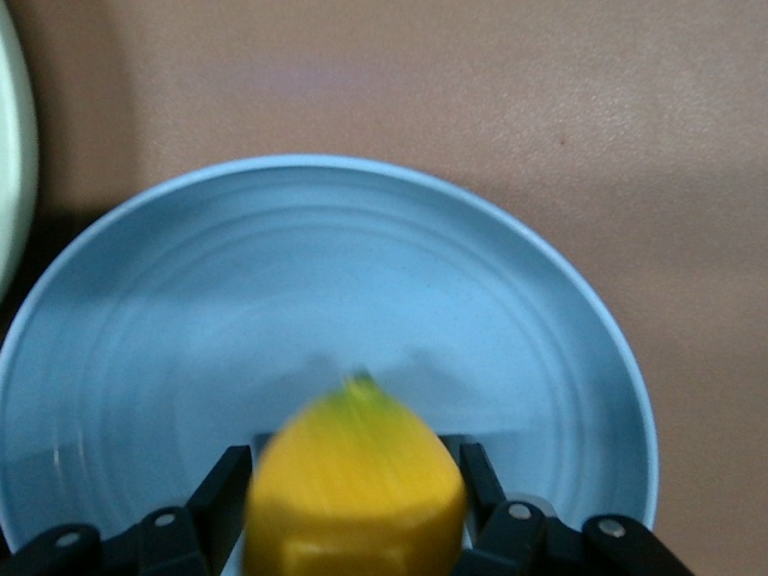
Input: Relative to the TCP, is the plate at (222, 299) off to the right?
Output: no
Input: As seen by the hand camera, should the hand move up or down to line up on the plate at (222, 299)?
Output: up
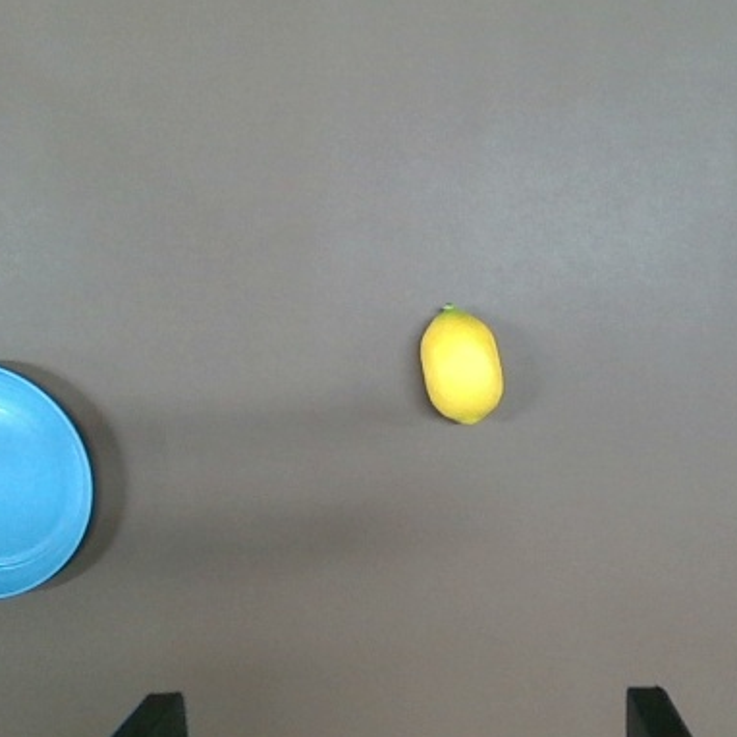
Input: Relative to the TCP, is the lemon off to the right?
Output: yes
Input: As seen by the hand camera, should the hand move up or down to line up on the lemon?
Output: up
